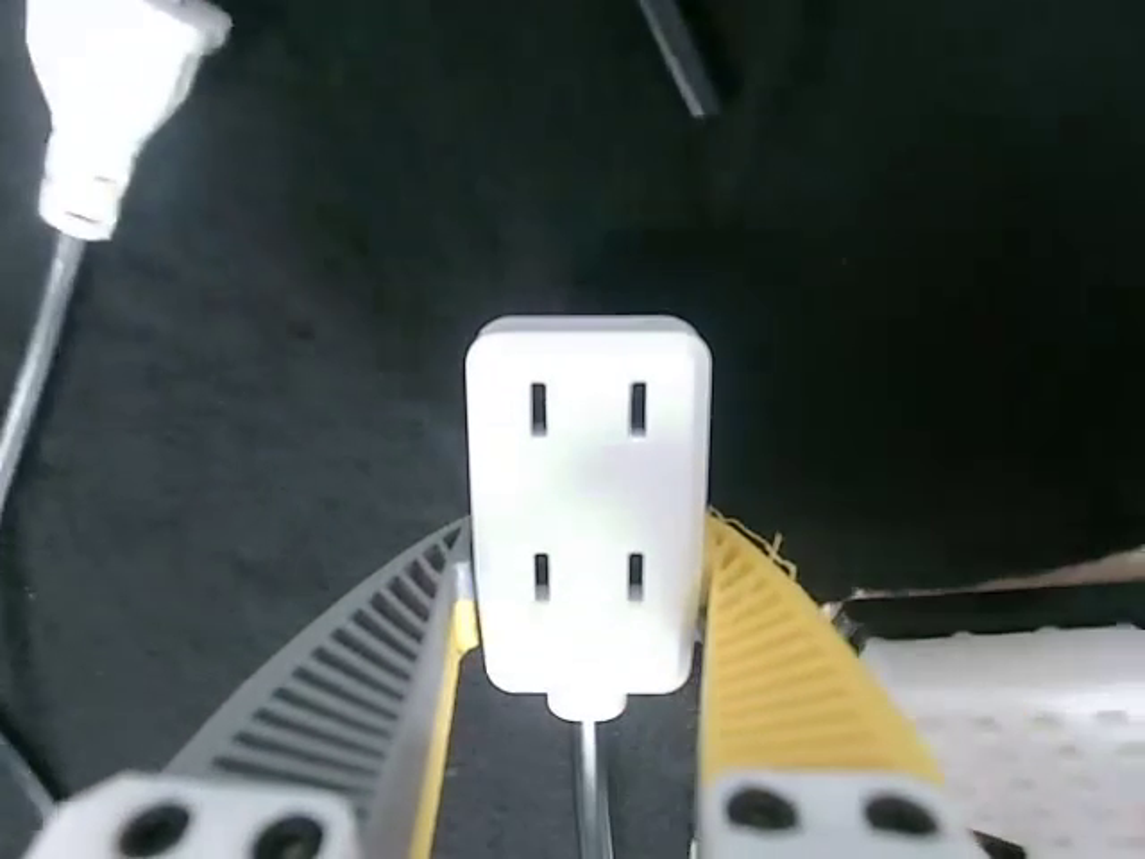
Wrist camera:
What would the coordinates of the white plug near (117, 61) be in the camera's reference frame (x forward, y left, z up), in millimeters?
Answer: 113, 61, 50
